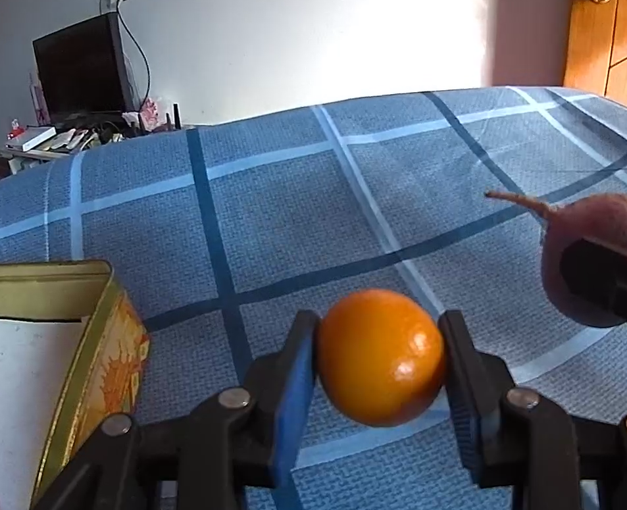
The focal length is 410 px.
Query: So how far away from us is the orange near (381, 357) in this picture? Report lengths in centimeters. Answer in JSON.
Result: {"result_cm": 9.4}
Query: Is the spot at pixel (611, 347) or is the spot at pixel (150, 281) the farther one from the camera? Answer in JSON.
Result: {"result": "spot at pixel (150, 281)"}
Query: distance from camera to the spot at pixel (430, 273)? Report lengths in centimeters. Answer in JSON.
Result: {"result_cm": 22.9}
